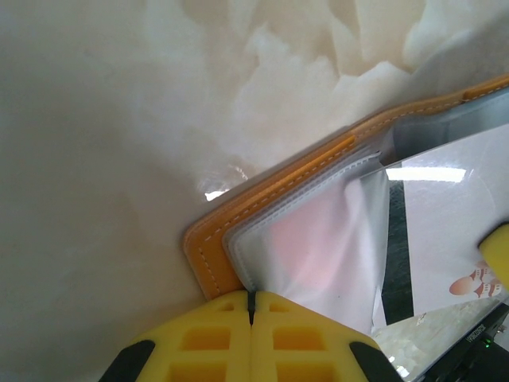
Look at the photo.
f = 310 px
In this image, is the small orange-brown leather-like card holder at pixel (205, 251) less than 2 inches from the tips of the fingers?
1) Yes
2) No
1
